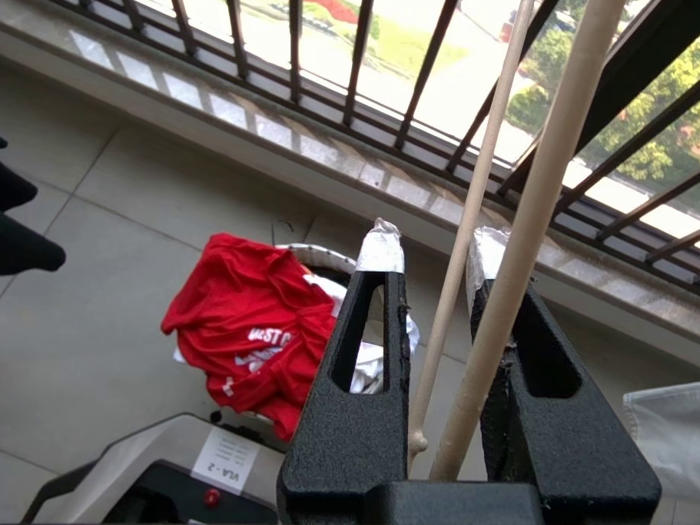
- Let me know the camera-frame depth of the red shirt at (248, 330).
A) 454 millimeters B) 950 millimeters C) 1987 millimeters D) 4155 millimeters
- B
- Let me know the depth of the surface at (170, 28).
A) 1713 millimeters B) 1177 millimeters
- B
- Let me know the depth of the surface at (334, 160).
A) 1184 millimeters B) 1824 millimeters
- A
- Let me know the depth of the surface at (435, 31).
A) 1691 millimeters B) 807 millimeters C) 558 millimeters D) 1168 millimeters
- B
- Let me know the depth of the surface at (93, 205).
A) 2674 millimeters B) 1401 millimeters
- B
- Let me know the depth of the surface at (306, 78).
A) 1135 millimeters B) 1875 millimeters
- A
